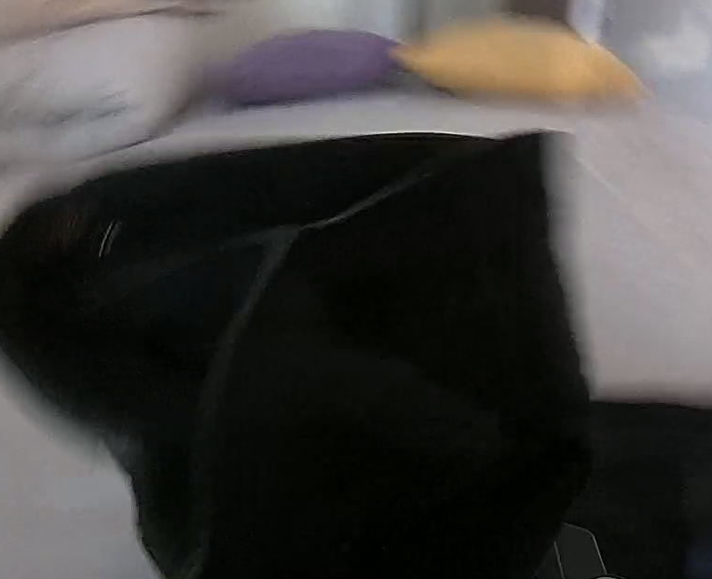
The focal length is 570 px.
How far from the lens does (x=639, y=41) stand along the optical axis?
2.367 meters

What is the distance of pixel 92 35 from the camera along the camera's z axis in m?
0.955

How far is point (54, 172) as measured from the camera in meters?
0.983

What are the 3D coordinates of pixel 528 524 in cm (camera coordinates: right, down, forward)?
(2.6, 3.7, 8.2)

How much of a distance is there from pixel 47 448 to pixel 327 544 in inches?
15.66

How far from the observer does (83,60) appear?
939mm

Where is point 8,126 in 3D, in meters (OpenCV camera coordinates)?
(-0.663, -0.310, 0.917)

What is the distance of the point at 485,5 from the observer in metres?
2.714

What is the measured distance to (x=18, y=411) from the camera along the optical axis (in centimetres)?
43.9

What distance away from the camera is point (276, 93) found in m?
1.161

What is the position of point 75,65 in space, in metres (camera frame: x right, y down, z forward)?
(-0.535, -0.411, 0.929)

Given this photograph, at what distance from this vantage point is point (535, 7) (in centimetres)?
267.3

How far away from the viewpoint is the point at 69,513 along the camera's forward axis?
1.091ft

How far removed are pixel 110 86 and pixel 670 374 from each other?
1000 millimetres
